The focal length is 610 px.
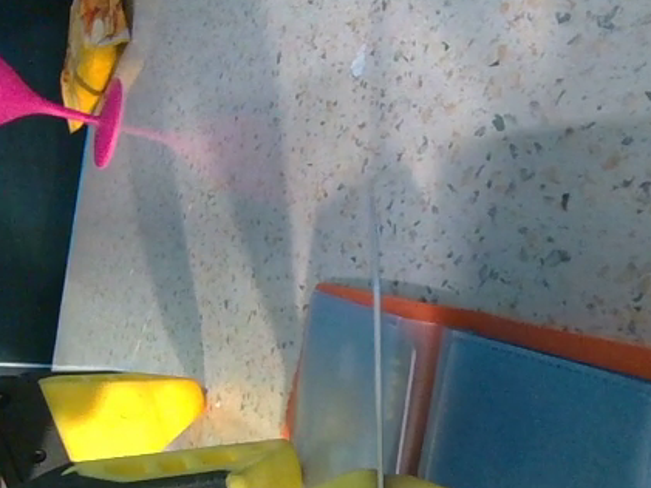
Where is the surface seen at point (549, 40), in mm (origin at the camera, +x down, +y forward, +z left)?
(-46, 135, -50)

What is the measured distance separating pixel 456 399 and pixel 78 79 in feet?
1.679

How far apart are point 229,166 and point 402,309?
148 mm

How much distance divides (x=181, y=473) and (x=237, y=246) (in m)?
0.128

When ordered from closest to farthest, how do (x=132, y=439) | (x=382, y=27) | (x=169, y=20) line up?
(x=382, y=27)
(x=132, y=439)
(x=169, y=20)

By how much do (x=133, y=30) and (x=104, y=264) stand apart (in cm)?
18.7

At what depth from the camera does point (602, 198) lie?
11.6 cm

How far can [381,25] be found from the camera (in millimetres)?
195

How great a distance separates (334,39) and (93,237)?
1.166ft

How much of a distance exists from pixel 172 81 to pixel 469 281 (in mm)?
294

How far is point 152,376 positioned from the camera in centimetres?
26.3

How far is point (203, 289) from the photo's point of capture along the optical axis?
0.947 feet

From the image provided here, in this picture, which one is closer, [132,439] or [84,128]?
[132,439]

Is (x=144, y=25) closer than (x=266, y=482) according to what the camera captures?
No

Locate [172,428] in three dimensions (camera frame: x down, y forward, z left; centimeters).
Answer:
(7.9, 25.9, 6.5)

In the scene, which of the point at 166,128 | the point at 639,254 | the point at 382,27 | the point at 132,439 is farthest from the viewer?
the point at 166,128

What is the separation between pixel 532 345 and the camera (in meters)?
0.124

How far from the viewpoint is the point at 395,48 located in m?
0.186

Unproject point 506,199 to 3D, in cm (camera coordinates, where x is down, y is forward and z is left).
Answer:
(-1.0, 13.8, -4.2)

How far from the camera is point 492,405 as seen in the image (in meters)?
0.128

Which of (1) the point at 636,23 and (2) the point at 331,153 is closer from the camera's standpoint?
(1) the point at 636,23

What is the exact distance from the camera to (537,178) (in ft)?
0.431

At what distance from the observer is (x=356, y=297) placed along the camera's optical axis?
18.1cm
